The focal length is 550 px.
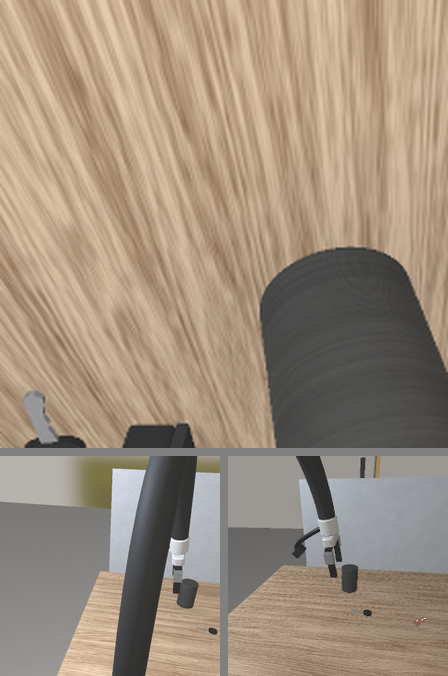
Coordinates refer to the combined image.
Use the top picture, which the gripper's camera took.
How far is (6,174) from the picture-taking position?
0.152 meters

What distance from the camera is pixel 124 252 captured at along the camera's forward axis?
171mm

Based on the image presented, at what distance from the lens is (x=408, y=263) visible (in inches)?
7.06

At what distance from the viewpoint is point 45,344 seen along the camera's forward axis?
0.641ft

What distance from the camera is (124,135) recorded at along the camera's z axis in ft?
0.478

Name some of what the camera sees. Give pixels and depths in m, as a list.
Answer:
- key (47, 443): 0.229 m
- cylinder (367, 426): 0.125 m

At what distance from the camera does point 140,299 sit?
0.604 feet

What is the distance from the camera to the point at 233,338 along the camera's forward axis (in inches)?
7.86
